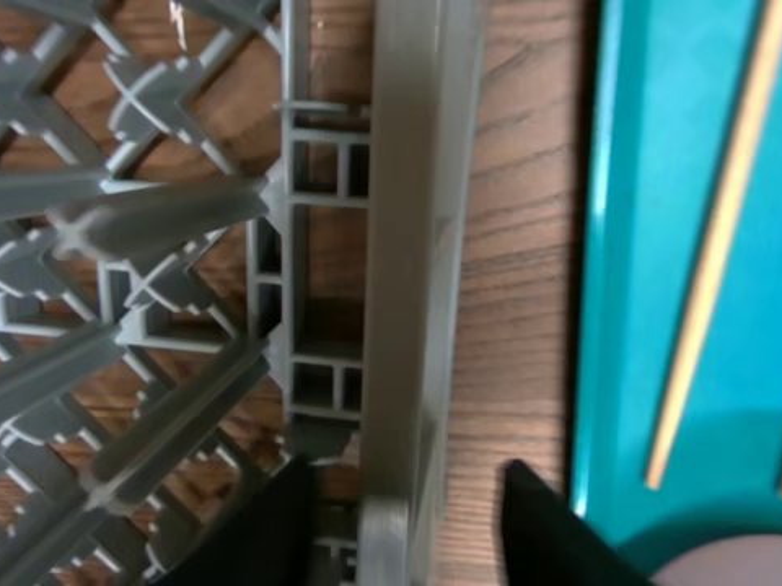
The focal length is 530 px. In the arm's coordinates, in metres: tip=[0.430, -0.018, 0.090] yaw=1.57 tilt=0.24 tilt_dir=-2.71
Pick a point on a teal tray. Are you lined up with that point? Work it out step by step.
Teal tray: pixel (675, 41)
Spot straight below the gripper: (405, 482)
Offset right in the picture ≈ 0.069 m
Offset up in the picture ≈ 0.091 m
Picture right, in the arm's axes = (cos(yaw), sin(yaw)) = (cos(1.57), sin(1.57)) = (0.001, 1.000)
Picture up, in the arm's axes = (-sin(yaw), cos(yaw)) = (-1.000, 0.001)
Move = offset right × picture right + offset up × picture up = 0.069 × (0.001, 1.000) + 0.091 × (-1.000, 0.001) = (-0.091, 0.069) m
Target = tip + move = (0.430, -0.018) + (-0.091, 0.069) = (0.339, 0.051) m
Length of the move = √((-0.091)² + 0.069²) = 0.114 m
Lined up (within 0.02 m)? 0.114 ≥ 0.02, so no
